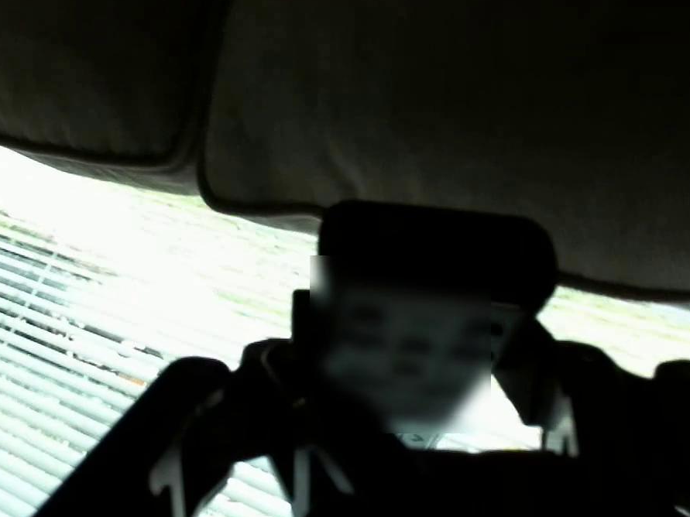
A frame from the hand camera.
Input: Distance from camera to the spot at x=401, y=71: does it exceed 0.5 meters?
Output: no
Input: Figure out the depth difference between the spot at x=584, y=138 and the closer remote control at x=437, y=244
Round it.
Output: approximately 0.13 meters
Input: Estimate the distance between the camera and the spot at x=182, y=130. Round it.
Output: approximately 0.37 meters
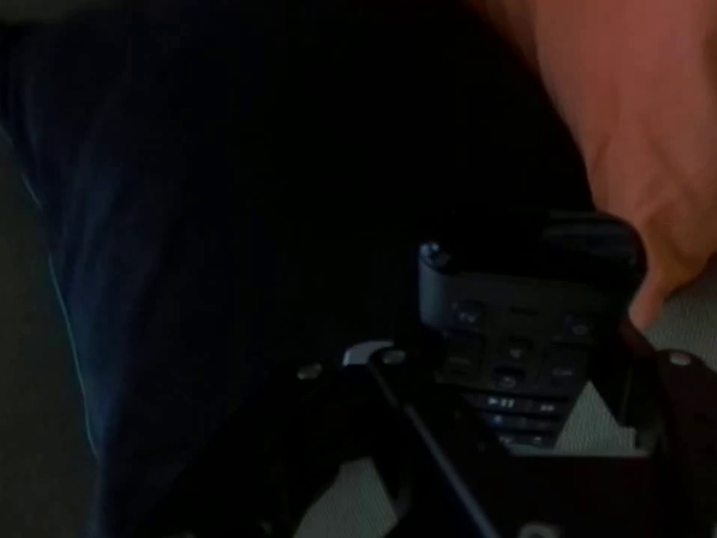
Input: Distance from camera to the remote control at x=514, y=321: does it exceed 0.32 meters?
Output: no
Input: Figure out the depth difference between the spot at x=48, y=291 and the closer spot at x=122, y=299
Round it.
Output: approximately 0.08 meters
Input: Estimate the distance between the camera and the spot at x=78, y=103. Round it.
Output: approximately 0.39 meters
